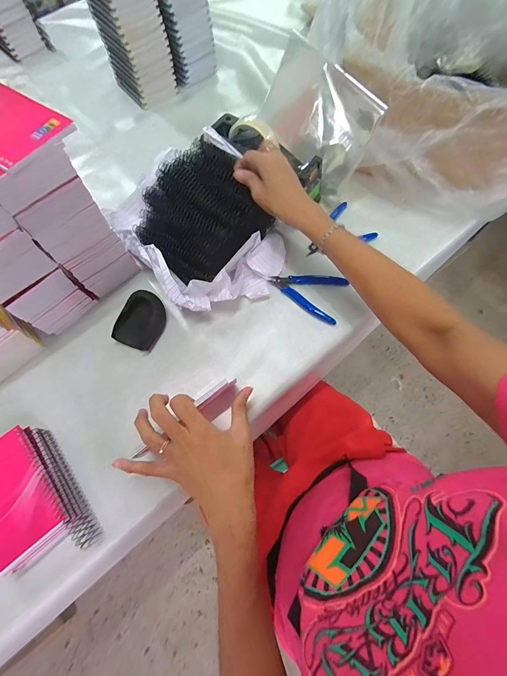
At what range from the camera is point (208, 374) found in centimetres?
42.3

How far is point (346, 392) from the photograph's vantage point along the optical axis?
1.165 m

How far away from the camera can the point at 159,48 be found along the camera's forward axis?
0.582m

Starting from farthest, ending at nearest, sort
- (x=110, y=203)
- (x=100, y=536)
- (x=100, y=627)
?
1. (x=100, y=627)
2. (x=110, y=203)
3. (x=100, y=536)

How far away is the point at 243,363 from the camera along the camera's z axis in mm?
430

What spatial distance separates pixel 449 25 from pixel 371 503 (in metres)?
0.735

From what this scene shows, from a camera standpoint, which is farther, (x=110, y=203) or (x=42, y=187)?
(x=110, y=203)

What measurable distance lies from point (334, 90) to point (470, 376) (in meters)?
0.428

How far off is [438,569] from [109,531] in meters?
0.345

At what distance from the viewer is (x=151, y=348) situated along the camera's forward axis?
17.58 inches

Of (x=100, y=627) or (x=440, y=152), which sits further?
(x=100, y=627)

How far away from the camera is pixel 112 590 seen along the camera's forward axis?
3.047 ft

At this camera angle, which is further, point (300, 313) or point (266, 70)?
point (266, 70)

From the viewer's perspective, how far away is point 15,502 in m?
0.337

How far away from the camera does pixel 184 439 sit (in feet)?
1.033

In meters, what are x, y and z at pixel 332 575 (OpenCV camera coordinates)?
(0.077, 0.230, 0.291)

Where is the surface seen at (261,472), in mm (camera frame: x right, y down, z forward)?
(14, 247, 550)

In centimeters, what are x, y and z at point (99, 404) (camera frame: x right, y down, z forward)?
(-21.5, 9.3, 41.9)

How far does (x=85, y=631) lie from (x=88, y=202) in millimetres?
1218

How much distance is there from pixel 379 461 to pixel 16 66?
1159mm

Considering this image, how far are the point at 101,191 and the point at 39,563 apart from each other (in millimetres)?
583

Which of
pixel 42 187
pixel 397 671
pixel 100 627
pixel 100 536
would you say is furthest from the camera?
pixel 100 627

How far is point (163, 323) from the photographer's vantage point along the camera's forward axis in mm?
460
